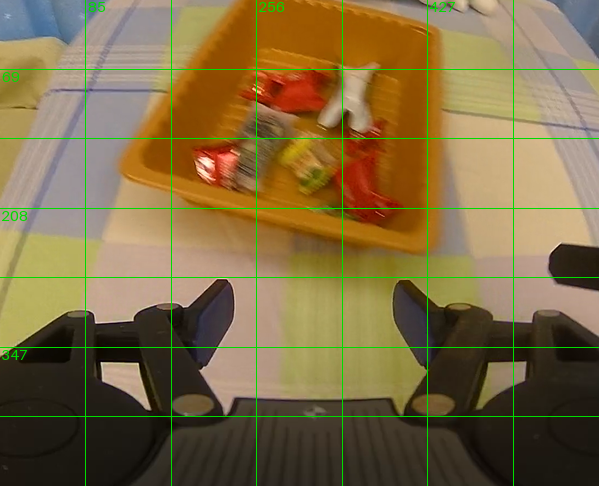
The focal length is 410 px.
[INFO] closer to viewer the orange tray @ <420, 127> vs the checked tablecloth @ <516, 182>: The orange tray
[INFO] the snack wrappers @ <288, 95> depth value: 356 mm
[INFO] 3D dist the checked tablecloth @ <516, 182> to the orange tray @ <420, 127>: 130 mm
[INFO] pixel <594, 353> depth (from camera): 69 mm
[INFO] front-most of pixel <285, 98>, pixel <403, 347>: Pixel <403, 347>
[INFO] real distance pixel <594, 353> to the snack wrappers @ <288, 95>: 336 mm
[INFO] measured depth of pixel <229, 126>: 359 mm
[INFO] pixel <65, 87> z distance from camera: 372 mm
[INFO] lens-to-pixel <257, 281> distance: 292 mm
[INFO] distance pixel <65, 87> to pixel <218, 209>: 246 mm
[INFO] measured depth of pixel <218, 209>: 314 mm
